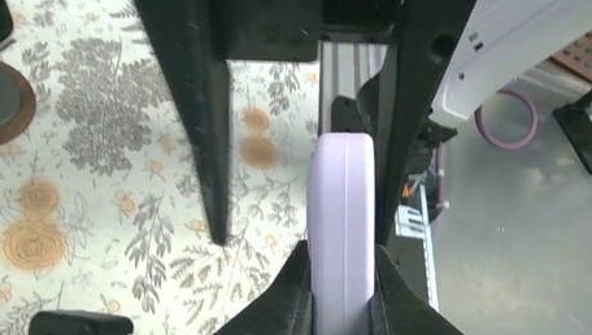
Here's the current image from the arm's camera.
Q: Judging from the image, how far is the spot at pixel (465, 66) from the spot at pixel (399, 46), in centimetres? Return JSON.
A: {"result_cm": 28.4}
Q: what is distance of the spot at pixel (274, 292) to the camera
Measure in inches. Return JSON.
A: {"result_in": 4.2}
